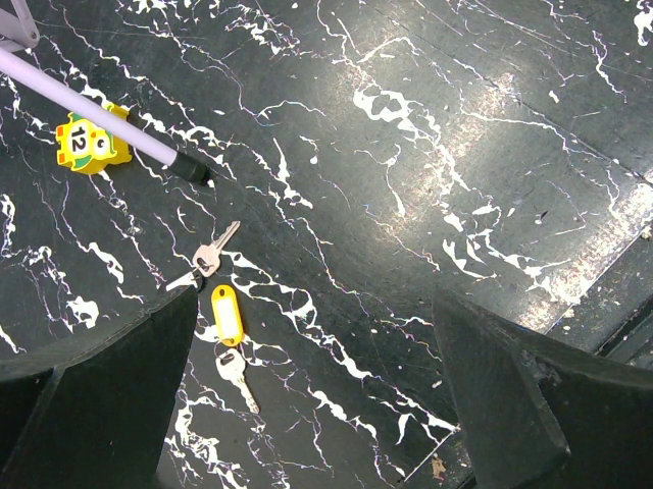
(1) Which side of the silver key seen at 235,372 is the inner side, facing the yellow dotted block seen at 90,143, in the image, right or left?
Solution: left
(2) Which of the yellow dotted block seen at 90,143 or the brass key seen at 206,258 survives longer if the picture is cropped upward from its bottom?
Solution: the yellow dotted block
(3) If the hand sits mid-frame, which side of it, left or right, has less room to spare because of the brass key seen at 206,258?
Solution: left
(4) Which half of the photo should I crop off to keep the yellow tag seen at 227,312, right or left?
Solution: right
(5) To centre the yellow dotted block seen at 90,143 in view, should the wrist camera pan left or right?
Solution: left
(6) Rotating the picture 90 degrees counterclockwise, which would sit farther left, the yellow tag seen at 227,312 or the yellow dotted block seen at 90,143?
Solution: the yellow dotted block
